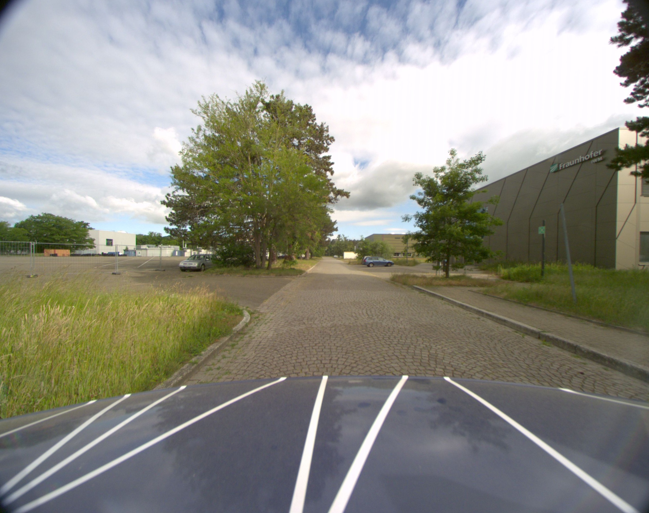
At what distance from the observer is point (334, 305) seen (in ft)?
25.3

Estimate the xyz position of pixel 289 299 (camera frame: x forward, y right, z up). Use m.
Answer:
(9.11, -1.36, -1.65)

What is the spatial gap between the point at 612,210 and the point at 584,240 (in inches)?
99.9

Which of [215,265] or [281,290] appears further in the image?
[215,265]

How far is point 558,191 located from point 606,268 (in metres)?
7.03

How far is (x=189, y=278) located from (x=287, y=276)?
646cm

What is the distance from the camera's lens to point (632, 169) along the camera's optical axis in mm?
7307

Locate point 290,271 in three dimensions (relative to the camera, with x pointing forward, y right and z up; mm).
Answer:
(19419, -2794, -1222)

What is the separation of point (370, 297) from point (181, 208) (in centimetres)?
2021

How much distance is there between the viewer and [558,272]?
14.7 metres

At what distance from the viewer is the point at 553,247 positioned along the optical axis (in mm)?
20069

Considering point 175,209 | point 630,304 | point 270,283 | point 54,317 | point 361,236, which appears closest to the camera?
point 54,317

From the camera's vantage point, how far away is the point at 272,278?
16217 millimetres

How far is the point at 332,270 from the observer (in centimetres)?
2514

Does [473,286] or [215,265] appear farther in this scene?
[215,265]

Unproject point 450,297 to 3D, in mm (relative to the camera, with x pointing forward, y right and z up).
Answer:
(9179, 4913, -1582)

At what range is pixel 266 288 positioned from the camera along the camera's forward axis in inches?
454

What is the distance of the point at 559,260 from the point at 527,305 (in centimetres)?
1841

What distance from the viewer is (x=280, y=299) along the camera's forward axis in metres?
9.28

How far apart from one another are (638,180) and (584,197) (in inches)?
554

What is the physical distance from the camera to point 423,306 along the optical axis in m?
7.91

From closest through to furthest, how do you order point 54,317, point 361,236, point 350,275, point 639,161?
point 54,317 → point 639,161 → point 350,275 → point 361,236

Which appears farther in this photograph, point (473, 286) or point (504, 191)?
point (504, 191)
